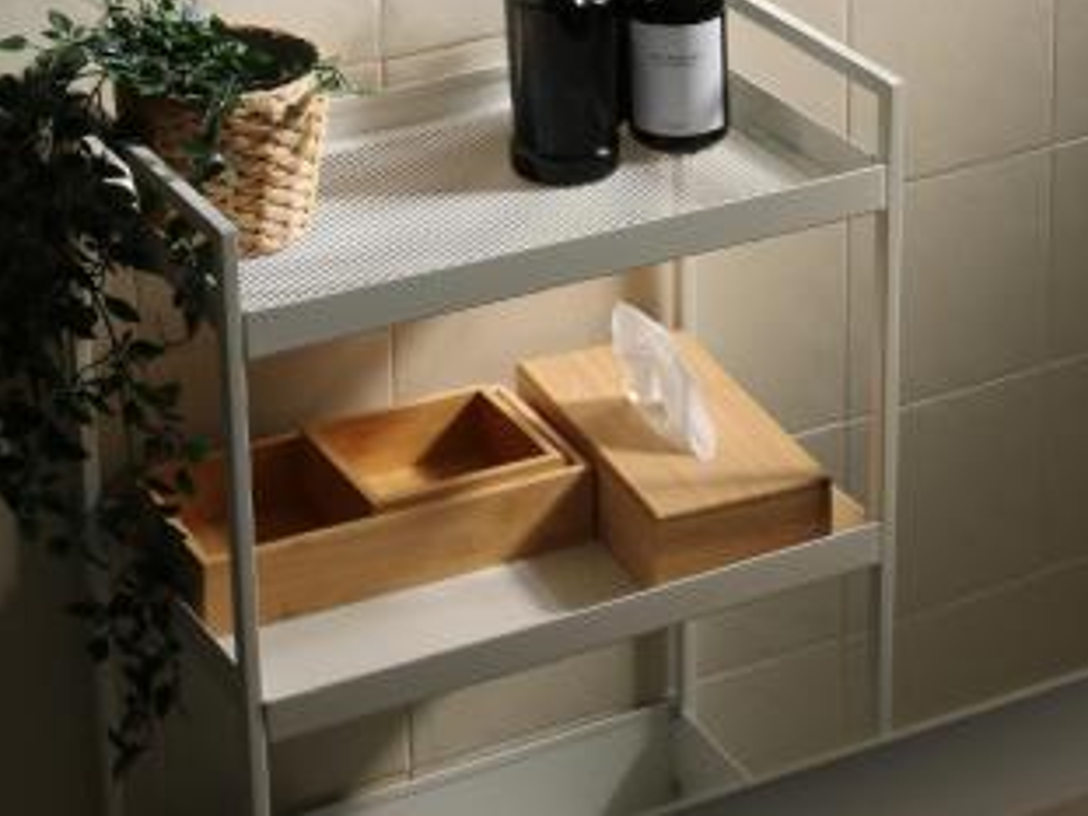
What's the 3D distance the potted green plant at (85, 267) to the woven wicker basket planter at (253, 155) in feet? 0.5 ft
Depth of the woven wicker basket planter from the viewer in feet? 9.3 ft
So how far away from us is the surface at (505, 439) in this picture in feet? 9.5 ft
